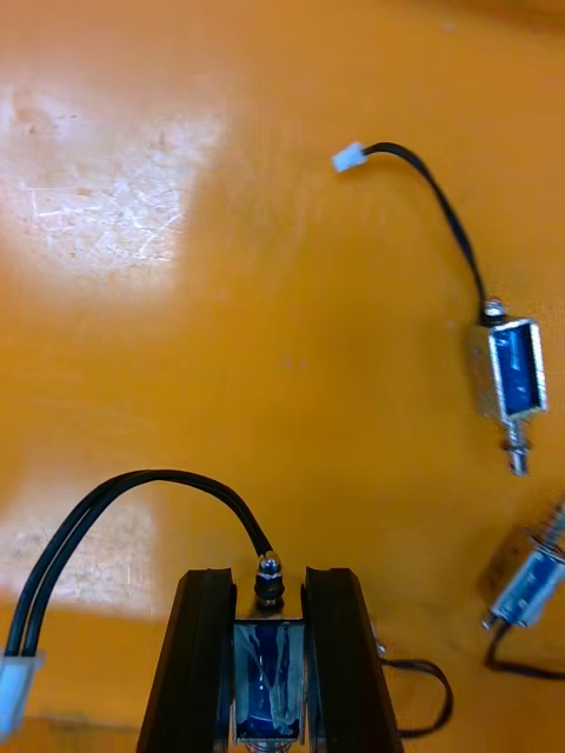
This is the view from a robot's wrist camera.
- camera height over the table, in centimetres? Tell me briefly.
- The camera is at 14.6 cm.
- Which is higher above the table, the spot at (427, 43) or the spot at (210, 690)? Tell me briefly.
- It's the spot at (210, 690).
